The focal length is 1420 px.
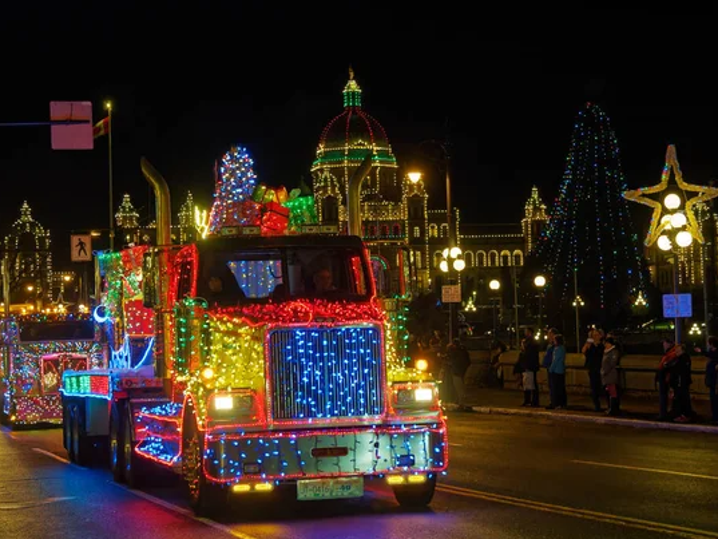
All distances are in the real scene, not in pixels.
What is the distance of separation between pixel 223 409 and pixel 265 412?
1.31 ft

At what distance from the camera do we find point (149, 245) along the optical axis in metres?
17.6

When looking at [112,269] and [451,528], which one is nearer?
[451,528]

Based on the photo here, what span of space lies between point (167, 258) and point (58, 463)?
6.70 m

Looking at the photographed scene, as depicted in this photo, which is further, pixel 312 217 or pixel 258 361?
pixel 312 217

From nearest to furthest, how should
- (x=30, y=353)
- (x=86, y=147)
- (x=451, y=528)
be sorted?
(x=451, y=528) < (x=86, y=147) < (x=30, y=353)

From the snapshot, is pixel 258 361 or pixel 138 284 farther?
pixel 138 284

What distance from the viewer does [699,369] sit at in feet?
105

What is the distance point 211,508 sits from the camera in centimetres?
1409

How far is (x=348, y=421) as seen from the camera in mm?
13937

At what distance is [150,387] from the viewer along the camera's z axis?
17.2 metres

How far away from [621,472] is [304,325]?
5599 millimetres

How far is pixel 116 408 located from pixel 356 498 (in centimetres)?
447

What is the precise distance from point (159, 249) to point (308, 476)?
3752 millimetres

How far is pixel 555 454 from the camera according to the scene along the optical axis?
2058 centimetres

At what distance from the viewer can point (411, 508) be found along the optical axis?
14.5m

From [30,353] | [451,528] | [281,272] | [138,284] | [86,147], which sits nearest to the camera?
[451,528]

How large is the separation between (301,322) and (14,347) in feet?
59.5

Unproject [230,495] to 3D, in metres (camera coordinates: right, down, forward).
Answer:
(-1.40, 2.47, 15.53)

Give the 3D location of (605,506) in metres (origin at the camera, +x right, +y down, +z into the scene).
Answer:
(2.44, 2.35, 14.10)

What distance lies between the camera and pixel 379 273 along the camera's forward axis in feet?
50.6

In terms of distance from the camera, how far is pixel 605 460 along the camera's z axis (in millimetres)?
19392

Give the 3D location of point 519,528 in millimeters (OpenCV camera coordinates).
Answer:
(1422, 2298, 12597)
